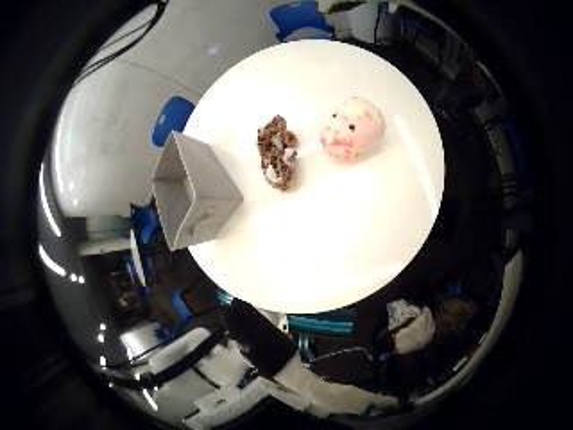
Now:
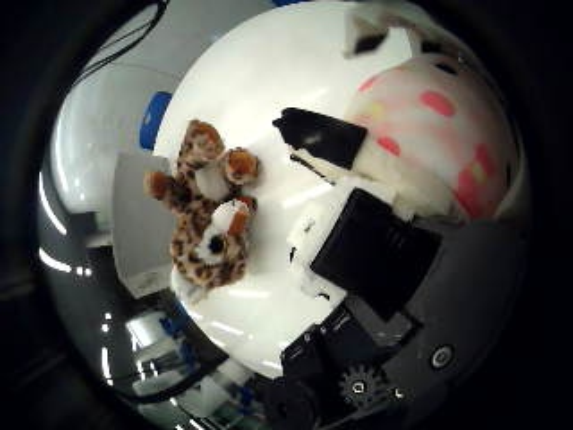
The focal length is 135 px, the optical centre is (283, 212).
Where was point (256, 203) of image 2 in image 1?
[295, 155]
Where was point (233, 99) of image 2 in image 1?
[274, 109]
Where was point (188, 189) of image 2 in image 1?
[270, 142]
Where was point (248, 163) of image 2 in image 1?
[293, 136]
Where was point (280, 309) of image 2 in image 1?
[309, 207]
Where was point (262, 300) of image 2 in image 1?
[297, 206]
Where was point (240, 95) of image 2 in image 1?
[279, 108]
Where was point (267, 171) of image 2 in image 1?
[299, 141]
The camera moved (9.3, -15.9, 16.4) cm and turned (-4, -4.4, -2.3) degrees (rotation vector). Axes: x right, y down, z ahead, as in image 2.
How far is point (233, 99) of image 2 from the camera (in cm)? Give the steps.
Same point in image 1: (274, 109)
Lens distortion: too large to triangulate
Estimated depth ≈ 17.0 cm
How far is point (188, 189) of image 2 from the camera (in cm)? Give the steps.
Same point in image 1: (270, 142)
Lens distortion: too large to triangulate
Estimated depth ≈ 11.6 cm
